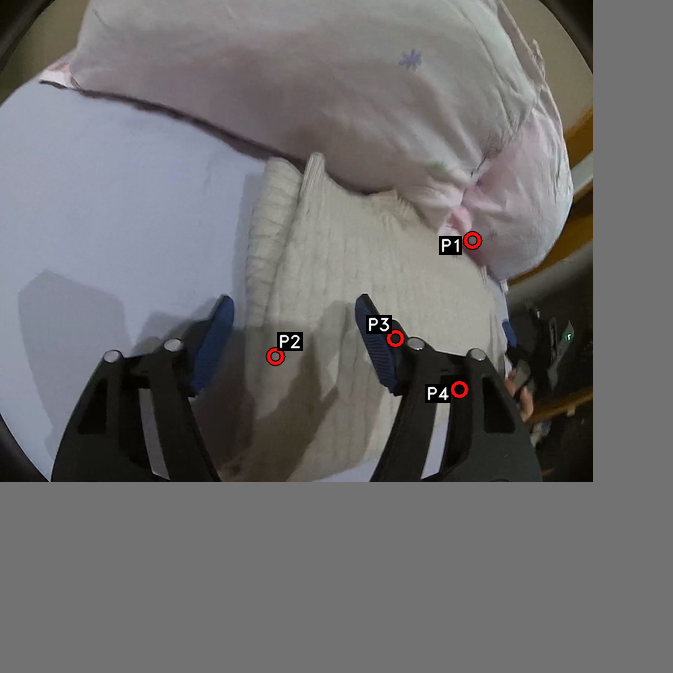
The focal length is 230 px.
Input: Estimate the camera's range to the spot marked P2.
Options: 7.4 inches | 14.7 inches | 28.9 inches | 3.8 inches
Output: 3.8 inches
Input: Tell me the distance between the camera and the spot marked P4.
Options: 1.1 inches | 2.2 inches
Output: 2.2 inches
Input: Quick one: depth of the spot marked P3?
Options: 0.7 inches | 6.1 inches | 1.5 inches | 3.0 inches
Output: 3.0 inches
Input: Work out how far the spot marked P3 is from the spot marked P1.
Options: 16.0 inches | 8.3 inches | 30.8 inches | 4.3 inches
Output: 16.0 inches
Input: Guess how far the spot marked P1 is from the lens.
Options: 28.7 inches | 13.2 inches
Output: 13.2 inches
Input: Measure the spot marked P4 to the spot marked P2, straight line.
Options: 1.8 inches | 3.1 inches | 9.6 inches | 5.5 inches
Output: 3.1 inches
